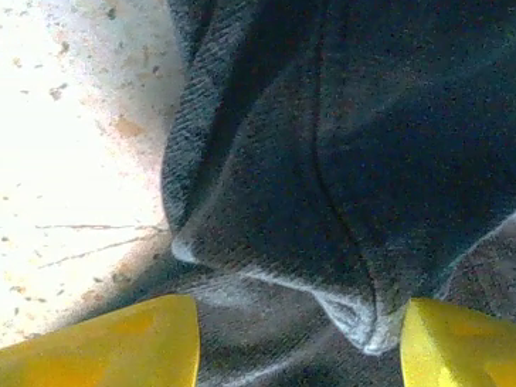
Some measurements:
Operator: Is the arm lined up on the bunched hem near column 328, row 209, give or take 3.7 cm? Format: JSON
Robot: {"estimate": true}
